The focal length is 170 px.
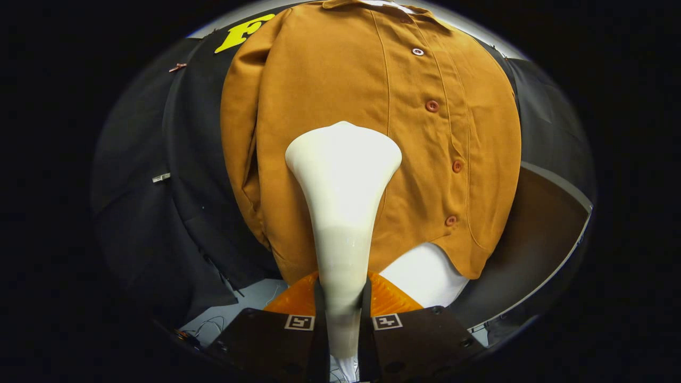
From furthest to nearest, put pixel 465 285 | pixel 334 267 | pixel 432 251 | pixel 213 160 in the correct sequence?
pixel 213 160 → pixel 465 285 → pixel 432 251 → pixel 334 267

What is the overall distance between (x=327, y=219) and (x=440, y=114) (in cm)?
16.8

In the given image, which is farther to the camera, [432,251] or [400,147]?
[432,251]

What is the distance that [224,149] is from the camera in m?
0.16

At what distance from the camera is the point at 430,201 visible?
0.18m

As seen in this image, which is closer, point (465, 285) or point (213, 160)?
point (465, 285)

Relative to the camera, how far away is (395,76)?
5.21 inches

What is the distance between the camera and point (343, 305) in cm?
10.1

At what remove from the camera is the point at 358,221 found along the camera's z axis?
116 mm

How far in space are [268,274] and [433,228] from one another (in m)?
0.99

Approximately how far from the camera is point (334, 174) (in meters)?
0.12

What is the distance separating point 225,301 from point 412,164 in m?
1.33

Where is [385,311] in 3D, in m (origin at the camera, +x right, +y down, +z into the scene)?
(0.023, 0.073, 0.077)

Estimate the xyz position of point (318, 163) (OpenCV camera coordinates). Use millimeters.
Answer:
(-20, -31, 128)

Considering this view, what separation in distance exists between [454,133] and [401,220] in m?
0.13

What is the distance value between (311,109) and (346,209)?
0.11 m

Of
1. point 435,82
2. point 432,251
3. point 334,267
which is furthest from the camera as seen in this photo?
point 432,251

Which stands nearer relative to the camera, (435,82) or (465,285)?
(435,82)

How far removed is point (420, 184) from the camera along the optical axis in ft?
0.56

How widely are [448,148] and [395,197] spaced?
0.289 ft

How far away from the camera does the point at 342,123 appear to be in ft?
0.49

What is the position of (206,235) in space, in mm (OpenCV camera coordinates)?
(-702, 214, 660)

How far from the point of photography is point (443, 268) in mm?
214
